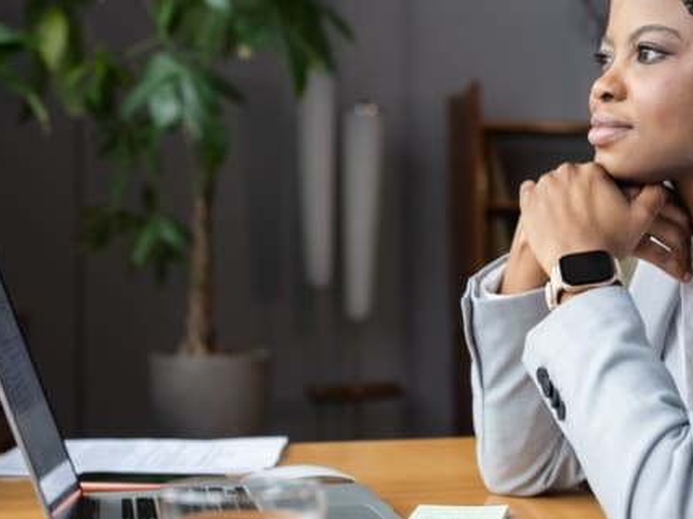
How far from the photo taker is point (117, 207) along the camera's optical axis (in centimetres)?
374

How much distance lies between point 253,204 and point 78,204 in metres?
0.63

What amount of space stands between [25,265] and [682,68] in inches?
137

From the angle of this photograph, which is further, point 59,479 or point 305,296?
point 305,296

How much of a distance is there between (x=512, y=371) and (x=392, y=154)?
3347 mm

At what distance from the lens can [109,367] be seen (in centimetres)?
429

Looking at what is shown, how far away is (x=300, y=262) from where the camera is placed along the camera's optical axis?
4.45 metres

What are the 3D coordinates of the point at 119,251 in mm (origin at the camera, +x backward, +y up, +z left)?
(-4244, 29, 812)

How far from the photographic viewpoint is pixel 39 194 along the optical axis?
4174 mm

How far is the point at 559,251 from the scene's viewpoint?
1.03 metres

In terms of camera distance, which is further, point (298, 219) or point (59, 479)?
point (298, 219)

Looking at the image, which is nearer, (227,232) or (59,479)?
(59,479)

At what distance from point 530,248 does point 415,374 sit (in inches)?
136

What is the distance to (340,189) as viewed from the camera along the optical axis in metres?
4.45

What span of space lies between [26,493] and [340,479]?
34cm

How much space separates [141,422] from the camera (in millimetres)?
4295

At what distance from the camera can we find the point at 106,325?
427 centimetres

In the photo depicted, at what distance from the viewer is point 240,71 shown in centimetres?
437

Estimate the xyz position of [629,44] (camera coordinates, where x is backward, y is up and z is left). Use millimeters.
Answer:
(-1059, 197, -259)

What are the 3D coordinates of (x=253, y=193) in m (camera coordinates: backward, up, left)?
(-4.40, 0.25, 0.35)

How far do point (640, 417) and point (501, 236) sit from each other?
3396 millimetres
